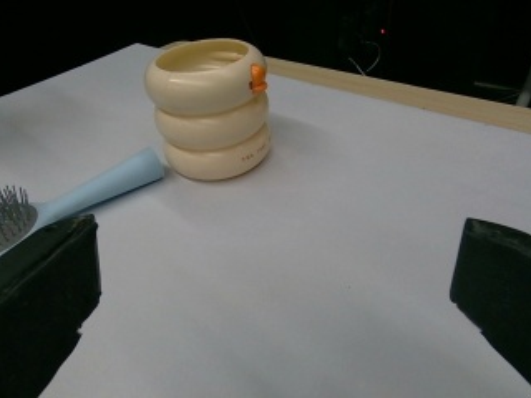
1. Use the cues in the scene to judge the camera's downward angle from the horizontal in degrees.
40
